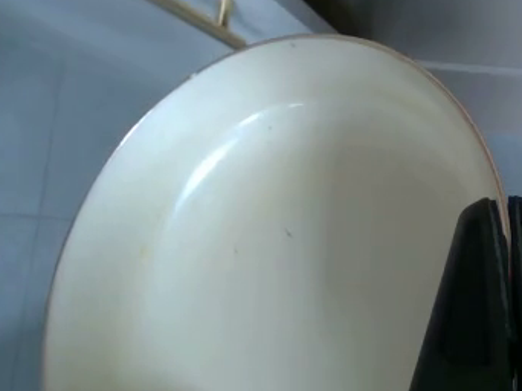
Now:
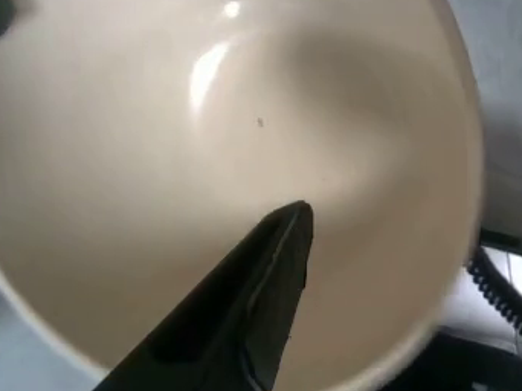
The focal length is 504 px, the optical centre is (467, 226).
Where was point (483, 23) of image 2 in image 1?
hidden
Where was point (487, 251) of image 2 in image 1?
hidden
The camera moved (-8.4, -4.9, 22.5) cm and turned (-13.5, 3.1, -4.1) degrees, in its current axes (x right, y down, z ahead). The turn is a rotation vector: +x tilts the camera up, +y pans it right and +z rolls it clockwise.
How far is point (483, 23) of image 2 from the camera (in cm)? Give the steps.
Match in image 1: hidden, so can't triangulate
Depth: about 65.5 cm
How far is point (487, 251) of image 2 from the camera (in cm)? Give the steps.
Match in image 1: hidden, so can't triangulate
Depth: about 46.1 cm
